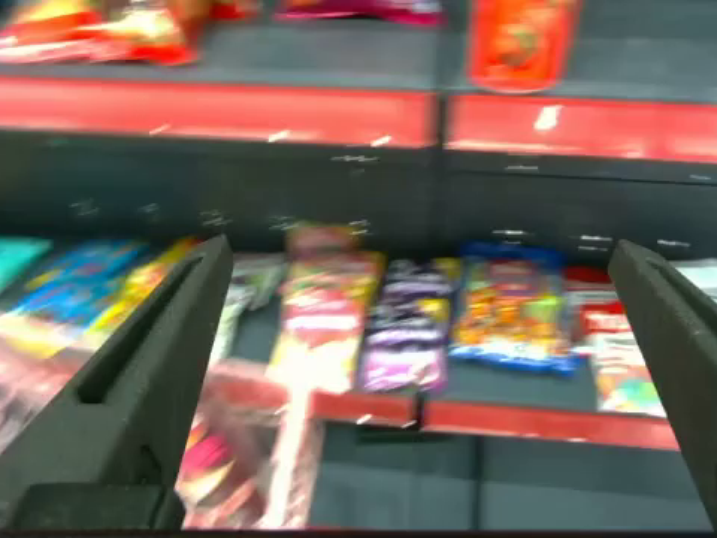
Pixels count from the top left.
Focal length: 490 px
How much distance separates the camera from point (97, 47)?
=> 41 centimetres.
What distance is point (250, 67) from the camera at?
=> 38 centimetres.
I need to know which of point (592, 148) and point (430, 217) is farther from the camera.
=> Point (430, 217).
